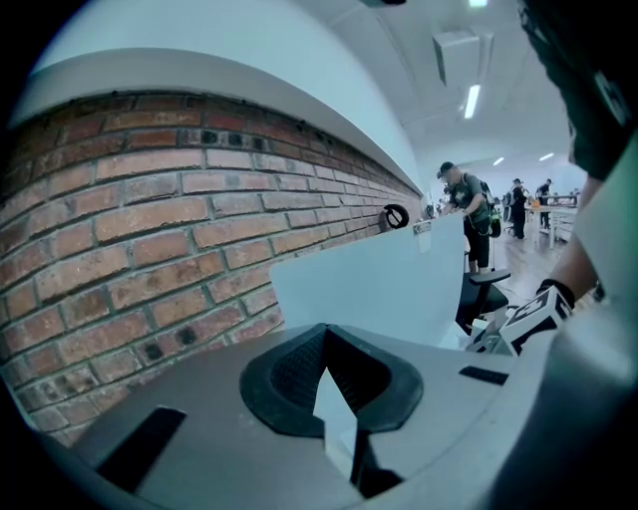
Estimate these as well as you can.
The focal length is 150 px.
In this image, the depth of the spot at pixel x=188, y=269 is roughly 23.1 cm.
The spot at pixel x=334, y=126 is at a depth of 46.2 cm.
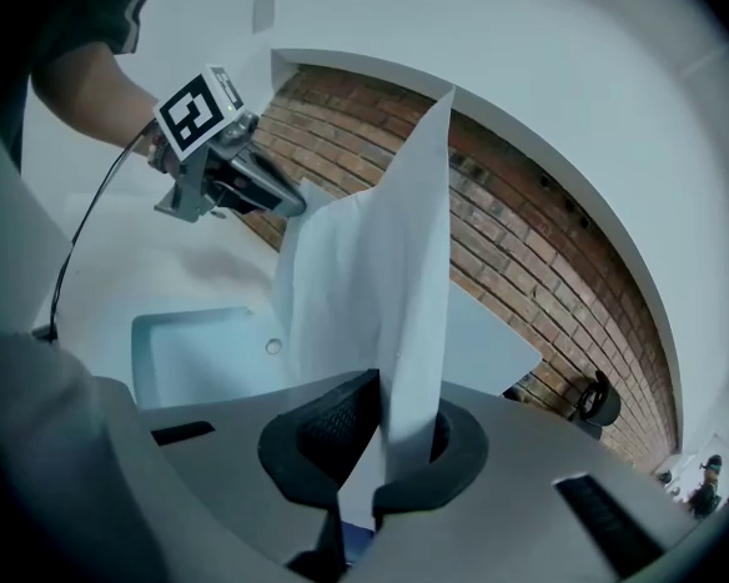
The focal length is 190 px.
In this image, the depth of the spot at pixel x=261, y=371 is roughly 25.2 cm.
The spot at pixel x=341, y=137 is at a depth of 48.9 cm.
